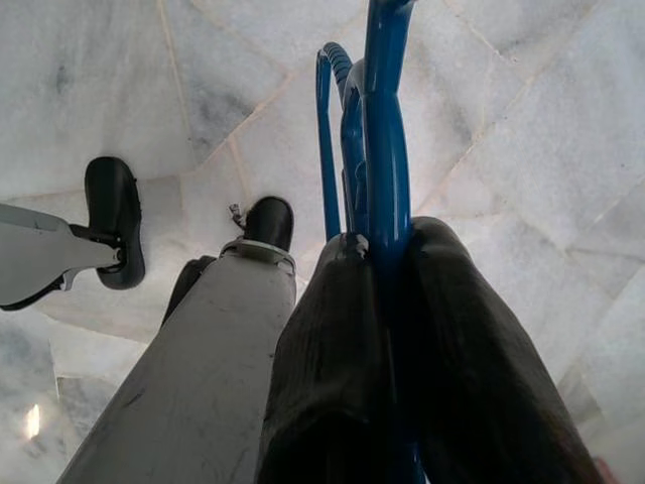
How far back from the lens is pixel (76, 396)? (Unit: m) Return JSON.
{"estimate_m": 0.721}

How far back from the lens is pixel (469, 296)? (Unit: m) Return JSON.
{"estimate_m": 0.062}

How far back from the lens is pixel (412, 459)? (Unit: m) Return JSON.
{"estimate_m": 0.066}

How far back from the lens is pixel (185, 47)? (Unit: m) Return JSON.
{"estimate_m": 0.580}

